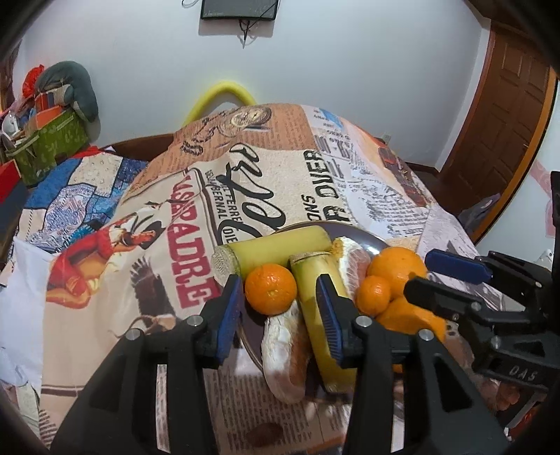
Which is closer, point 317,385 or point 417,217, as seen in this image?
point 317,385

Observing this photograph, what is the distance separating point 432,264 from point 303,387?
133 millimetres

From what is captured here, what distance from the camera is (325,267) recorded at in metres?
0.15

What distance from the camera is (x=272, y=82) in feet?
3.56

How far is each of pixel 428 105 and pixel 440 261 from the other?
1.94 meters

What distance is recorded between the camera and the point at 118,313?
137mm

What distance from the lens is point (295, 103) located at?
121.8cm

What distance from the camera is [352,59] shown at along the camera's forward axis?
101.5 cm

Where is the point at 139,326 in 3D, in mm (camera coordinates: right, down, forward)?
(-116, 82, 134)

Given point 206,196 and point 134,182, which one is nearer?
point 206,196

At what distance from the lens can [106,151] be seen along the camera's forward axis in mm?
566

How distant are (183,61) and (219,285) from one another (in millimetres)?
1284

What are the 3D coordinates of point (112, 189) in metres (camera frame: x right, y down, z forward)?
(-0.543, -0.118, 0.533)

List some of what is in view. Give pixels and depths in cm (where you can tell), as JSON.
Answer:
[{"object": "mandarin", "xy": [270, 289], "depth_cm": 14.0}, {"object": "wooden door", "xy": [508, 140]}, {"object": "newspaper-print cloth", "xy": [298, 168], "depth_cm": 36.0}]

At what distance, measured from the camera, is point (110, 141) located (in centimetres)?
104.0

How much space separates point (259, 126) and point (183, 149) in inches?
6.81

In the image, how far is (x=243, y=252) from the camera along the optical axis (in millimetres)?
162

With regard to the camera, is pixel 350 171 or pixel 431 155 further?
pixel 431 155
